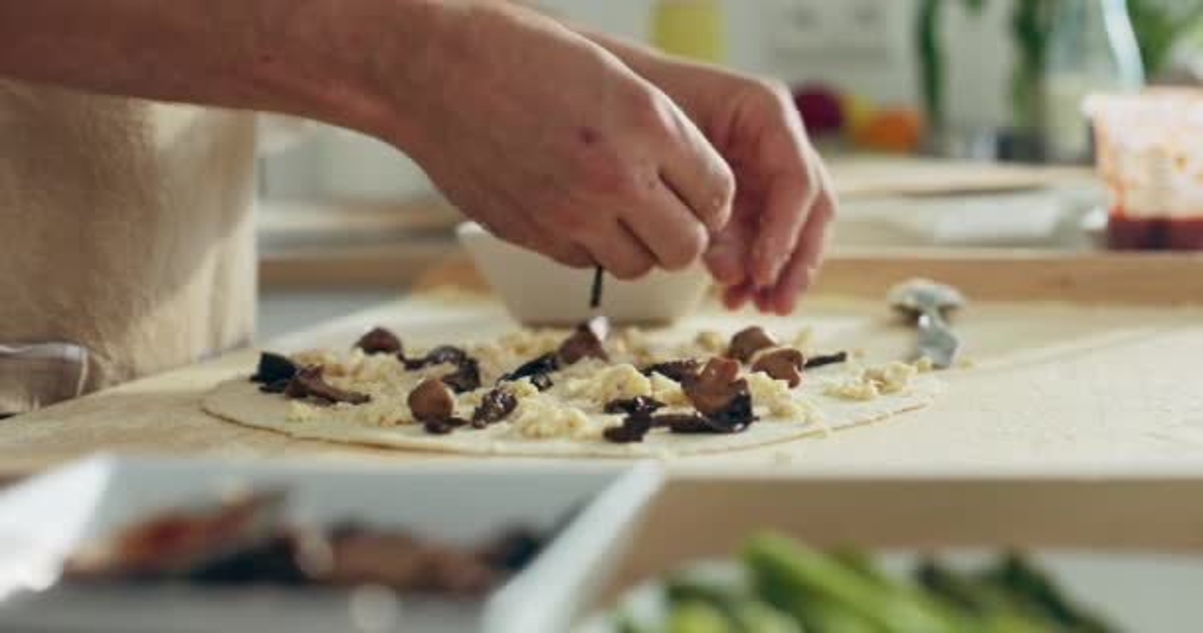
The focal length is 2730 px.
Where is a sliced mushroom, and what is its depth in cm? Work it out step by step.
Position in the image: (321, 388)
Opposite edges: (289, 380), (370, 400)
Span in the image = √((370 − 289)² + (400 − 380)²) = 83 px
Physical span ≈ 3.6 cm
Distance from the camera = focal length × physical span / span in the image = 2730 × 3.6 / 83 = 118.4 cm
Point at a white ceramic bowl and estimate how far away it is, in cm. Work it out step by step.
Position in the image: (574, 285)
Opposite edges: (477, 268), (695, 307)
Span in the image = √((695 − 477)² + (307 − 268)²) = 221 px
Physical span ≈ 11.4 cm
Distance from the camera = focal length × physical span / span in the image = 2730 × 11.4 / 221 = 140.8 cm
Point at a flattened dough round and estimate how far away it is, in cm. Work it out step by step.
Position in the image: (513, 446)
Opposite edges: (210, 410), (940, 392)
Span in the image = √((940 − 210)² + (410 − 392)²) = 730 px
Physical span ≈ 30.1 cm
Distance from the camera = focal length × physical span / span in the image = 2730 × 30.1 / 730 = 112.6 cm
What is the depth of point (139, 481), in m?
0.83
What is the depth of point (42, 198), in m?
1.27
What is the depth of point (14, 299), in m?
1.26
